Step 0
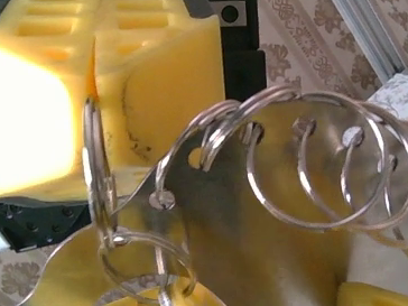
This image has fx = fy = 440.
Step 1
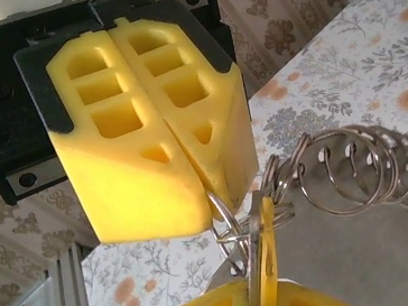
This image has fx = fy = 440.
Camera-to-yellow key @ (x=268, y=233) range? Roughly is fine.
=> 8 centimetres
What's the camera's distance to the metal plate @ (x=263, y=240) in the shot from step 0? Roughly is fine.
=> 8 centimetres
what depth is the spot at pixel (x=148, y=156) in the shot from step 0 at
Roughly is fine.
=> 7 centimetres
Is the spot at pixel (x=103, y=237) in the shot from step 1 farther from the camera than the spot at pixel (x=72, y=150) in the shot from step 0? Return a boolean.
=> True
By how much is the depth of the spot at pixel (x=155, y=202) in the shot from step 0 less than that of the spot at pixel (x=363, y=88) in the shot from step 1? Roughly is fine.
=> 53 centimetres
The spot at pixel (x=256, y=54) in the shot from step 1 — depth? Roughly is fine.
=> 81 centimetres
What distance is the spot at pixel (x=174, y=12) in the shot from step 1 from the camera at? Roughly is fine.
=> 13 centimetres
